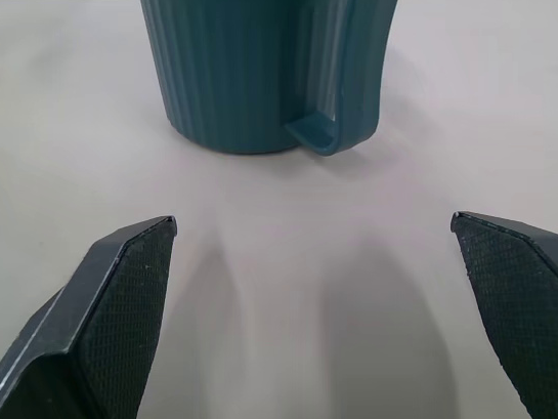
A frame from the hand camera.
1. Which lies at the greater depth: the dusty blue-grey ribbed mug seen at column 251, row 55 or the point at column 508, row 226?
The dusty blue-grey ribbed mug seen at column 251, row 55
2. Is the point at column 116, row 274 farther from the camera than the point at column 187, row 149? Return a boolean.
False
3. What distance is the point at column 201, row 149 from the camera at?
Roughly 168 mm
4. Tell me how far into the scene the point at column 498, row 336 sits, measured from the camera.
Roughly 81 mm
